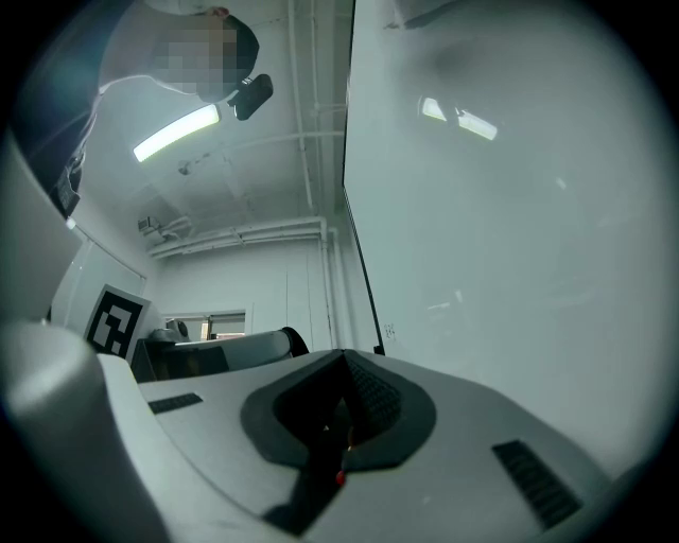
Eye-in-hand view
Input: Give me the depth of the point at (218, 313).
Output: Depth: 194.4cm.
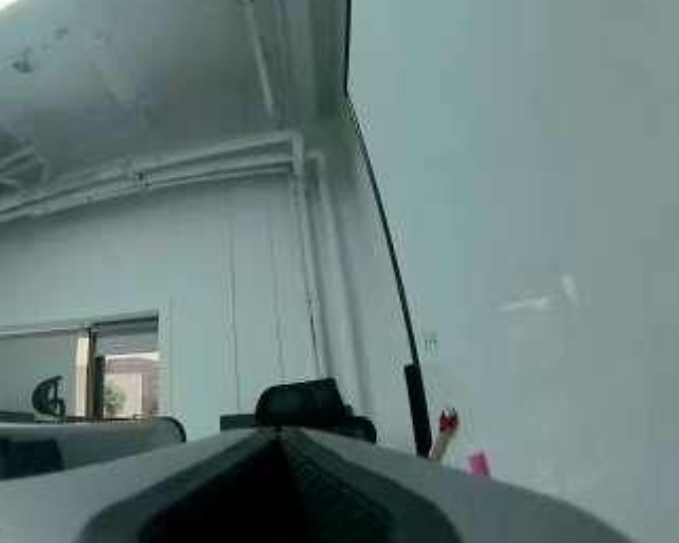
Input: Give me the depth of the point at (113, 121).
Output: Depth: 226.9cm.
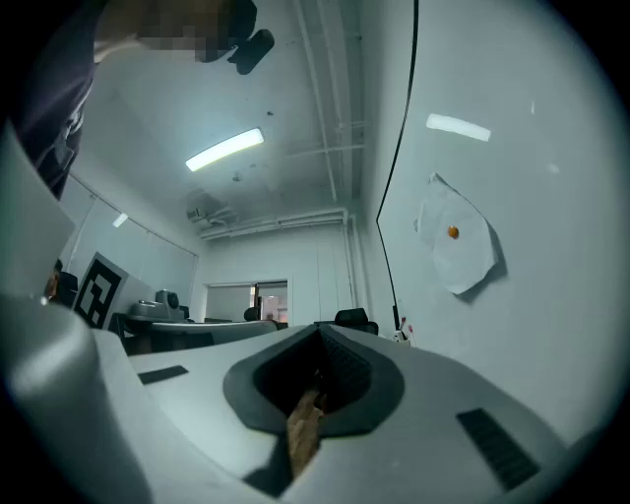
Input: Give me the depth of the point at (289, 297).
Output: Depth: 253.2cm.
